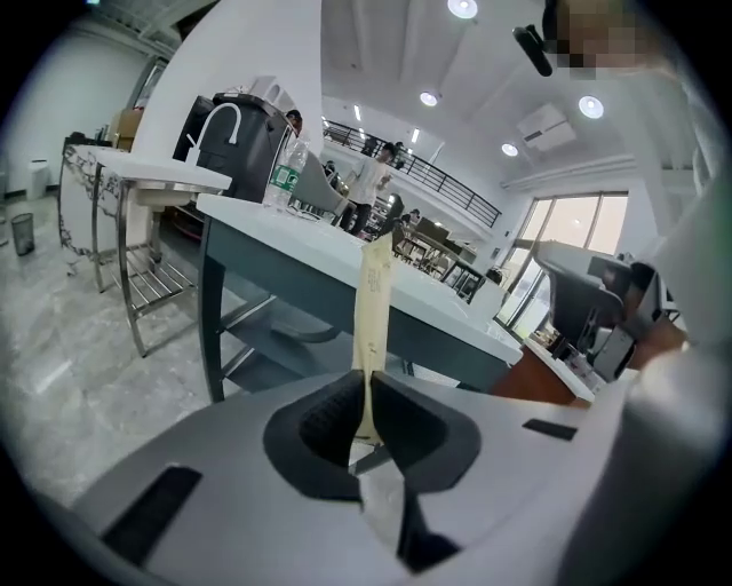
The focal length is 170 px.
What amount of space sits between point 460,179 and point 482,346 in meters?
6.31

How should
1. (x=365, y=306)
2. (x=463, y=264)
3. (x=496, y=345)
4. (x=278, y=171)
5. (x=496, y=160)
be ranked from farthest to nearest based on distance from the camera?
(x=496, y=160) → (x=463, y=264) → (x=278, y=171) → (x=496, y=345) → (x=365, y=306)

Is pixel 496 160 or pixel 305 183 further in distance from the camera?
pixel 496 160

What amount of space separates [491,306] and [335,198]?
0.86 metres

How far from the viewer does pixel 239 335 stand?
416mm

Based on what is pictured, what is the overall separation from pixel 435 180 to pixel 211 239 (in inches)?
243.03

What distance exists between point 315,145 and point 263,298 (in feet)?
12.82

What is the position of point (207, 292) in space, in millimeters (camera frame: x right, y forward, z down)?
(-343, 298, 4)

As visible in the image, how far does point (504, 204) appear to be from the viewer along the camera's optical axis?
14.646 feet

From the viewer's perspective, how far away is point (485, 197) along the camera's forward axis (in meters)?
4.55

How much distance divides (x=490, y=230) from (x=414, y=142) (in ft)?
12.28

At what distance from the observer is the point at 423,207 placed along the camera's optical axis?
5.06 metres

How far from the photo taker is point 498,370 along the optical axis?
265 mm

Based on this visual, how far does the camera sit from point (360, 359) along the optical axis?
109mm

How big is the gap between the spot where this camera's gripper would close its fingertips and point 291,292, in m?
0.20

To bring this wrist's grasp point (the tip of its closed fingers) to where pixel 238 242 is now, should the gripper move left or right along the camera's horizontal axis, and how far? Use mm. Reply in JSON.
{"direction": "left", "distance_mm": 210}

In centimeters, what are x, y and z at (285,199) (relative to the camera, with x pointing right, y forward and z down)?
(-19.9, 37.8, -22.6)

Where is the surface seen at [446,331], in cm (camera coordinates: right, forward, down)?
(12.5, 24.8, 6.3)

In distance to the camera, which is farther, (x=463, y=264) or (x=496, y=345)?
(x=463, y=264)

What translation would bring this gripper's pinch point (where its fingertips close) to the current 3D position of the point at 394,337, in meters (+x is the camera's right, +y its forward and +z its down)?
(0.037, 0.153, 0.020)

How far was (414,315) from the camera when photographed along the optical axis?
0.800ft

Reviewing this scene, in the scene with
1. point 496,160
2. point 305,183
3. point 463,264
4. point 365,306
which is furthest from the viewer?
point 496,160

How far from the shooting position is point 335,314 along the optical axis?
25.9 centimetres

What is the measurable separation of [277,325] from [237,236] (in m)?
0.34

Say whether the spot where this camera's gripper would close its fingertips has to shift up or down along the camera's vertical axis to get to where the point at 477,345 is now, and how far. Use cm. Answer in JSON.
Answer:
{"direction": "down", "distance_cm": 3.7}

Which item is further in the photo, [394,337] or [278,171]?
[278,171]

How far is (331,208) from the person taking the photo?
34.62 inches
